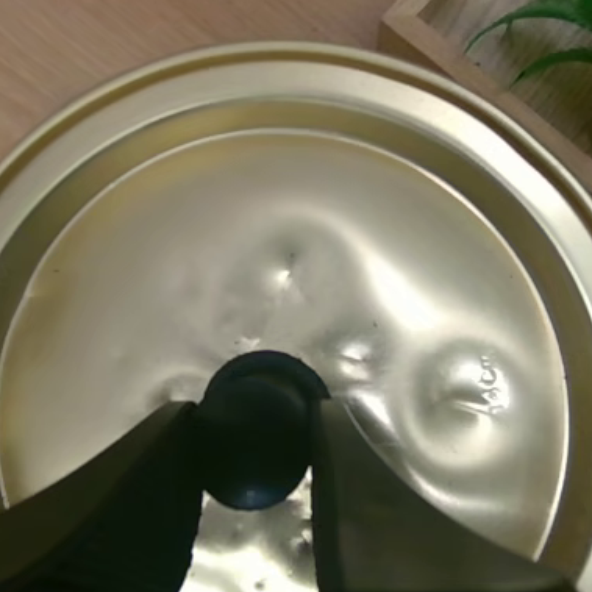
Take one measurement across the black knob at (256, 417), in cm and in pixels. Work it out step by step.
True size: about 3.2 cm
Edge pixels: (234, 507), (273, 351)
Apparent size = sqrt((273 - 234)^2 + (507 - 351)^2) = 161 px
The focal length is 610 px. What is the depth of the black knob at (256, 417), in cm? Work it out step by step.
Distance from the camera = focal length * true size / apparent size = 610 * 3.2 / 161 = 12.1 cm
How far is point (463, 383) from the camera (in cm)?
13.7
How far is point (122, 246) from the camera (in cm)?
14.3
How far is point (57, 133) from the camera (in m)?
0.14
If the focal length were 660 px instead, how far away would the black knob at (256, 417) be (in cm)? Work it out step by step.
Distance from the camera = focal length * true size / apparent size = 660 * 3.2 / 161 = 13.1 cm
